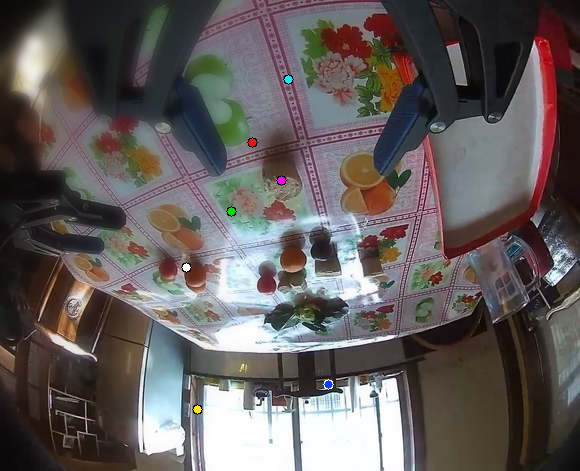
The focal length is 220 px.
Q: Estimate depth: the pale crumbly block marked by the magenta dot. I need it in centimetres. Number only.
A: 18.5
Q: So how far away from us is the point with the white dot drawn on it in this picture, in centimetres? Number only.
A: 33.2
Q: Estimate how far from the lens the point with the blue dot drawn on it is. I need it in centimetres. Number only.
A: 130.2
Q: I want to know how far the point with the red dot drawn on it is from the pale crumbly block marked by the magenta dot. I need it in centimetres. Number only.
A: 4.5
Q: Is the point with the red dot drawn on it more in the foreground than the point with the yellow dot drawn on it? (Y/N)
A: Y
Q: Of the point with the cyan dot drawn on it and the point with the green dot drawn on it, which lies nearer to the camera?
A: point with the cyan dot drawn on it
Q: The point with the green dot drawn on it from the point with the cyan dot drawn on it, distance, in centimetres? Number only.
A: 15.5
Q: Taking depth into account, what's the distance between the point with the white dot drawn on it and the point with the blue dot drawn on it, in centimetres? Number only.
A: 145.2
